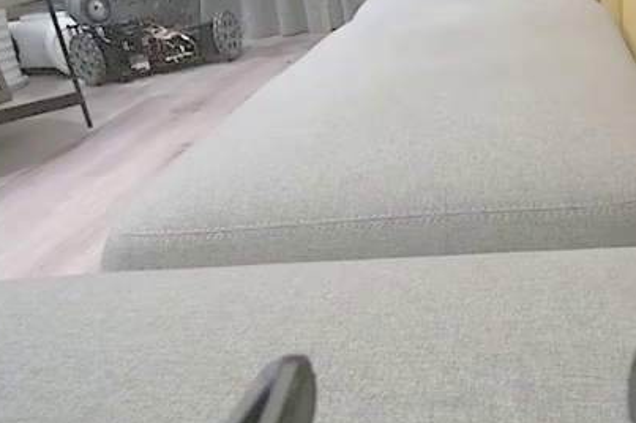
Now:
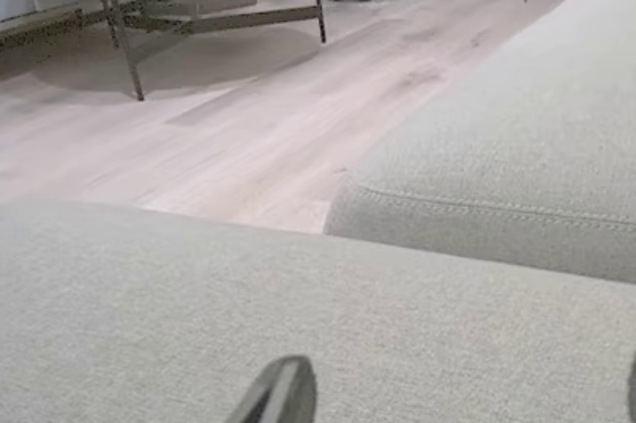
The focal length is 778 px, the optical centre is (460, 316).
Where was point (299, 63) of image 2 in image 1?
[67, 151]
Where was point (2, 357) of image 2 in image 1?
out of view
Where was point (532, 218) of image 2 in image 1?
[278, 232]
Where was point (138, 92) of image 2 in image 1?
out of view
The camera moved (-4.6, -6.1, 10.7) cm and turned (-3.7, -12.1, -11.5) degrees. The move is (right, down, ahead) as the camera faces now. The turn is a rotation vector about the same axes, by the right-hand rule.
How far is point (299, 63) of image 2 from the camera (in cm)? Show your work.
In image 1: (67, 151)
Lens distortion: small
Without the rotation = (67, 151) rotated by (3.7, 12.1, 11.5) degrees = (292, 57)
Disparity in x = 292 - 299 = -7 px, too small to triangulate
Estimated depth ~ 232.9 cm
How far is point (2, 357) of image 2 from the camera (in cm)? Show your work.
In image 1: out of view, so can't triangulate
Estimated depth ~ 35.7 cm
